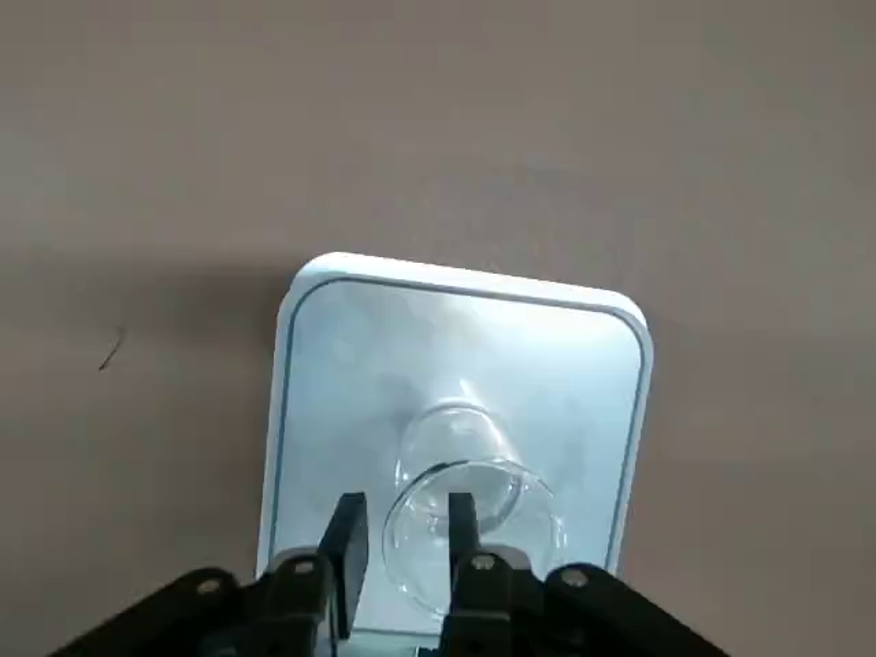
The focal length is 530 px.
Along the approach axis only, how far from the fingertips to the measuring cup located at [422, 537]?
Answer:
approx. 1.5 inches
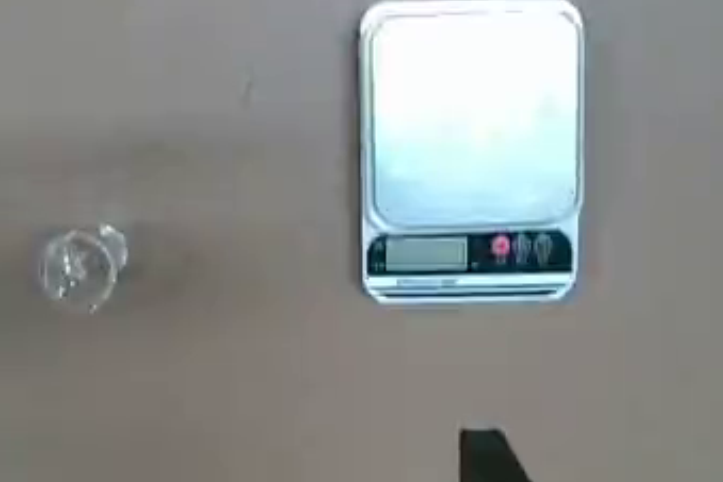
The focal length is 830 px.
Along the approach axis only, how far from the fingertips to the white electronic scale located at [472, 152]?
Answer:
approx. 15.3 inches
